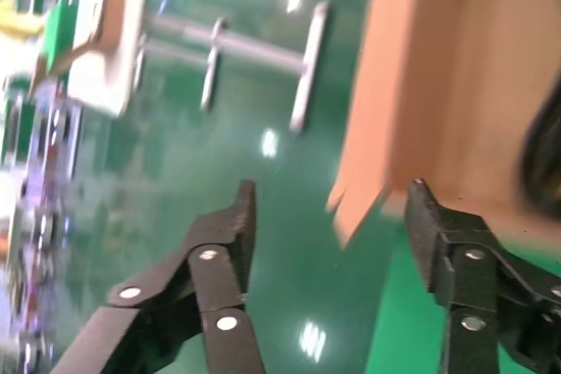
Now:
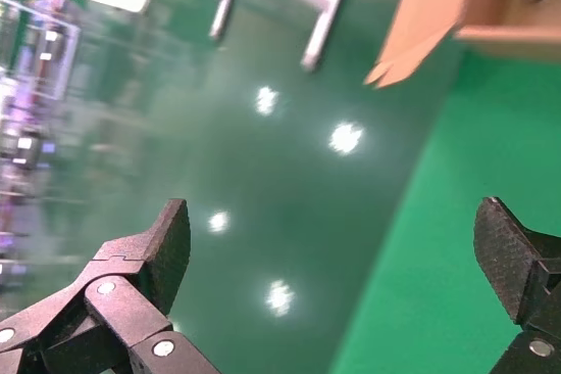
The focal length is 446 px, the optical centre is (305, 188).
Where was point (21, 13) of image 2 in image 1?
[25, 103]
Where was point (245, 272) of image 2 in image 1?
[266, 336]
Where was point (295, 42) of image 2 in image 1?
[282, 102]
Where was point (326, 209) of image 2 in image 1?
[336, 267]
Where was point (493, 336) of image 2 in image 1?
out of view
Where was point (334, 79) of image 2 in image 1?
[324, 135]
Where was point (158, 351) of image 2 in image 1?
on the gripper
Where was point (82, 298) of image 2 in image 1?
on the gripper
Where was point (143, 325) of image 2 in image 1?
on the gripper
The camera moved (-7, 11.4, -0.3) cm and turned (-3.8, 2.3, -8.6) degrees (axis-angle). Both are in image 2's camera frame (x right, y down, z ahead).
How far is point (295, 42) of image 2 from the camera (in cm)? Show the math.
Same point in image 1: (282, 102)
Lens distortion: small
With the camera's turn undone = (282, 102) rotated by (3.8, -2.3, 8.6) degrees = (279, 67)
Parallax in y = 67 - 42 = 25 px
Pixels from centre = 67 - 188 = -121 px
Depth = (focal length * move down - pixels from centre * move ahead) / parallax = (446 * 11.4 - (-121) * (-0.3)) / 25 = (5084.4 - 36.3) / 25 = 5048.1 / 25 = 201.9 cm
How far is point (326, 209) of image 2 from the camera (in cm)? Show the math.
Same point in image 1: (336, 267)
Lens distortion: small
With the camera's turn undone = (336, 267) rotated by (3.8, -2.3, 8.6) degrees = (308, 239)
Parallax in y = 239 - 209 = 30 px
Pixels from centre = 239 - 188 = 51 px
Depth = (focal length * move down - pixels from centre * move ahead) / parallax = (446 * 11.4 - 51 * (-0.3)) / 30 = (5084.4 - (-15.3)) / 30 = 5099.7 / 30 = 170.0 cm
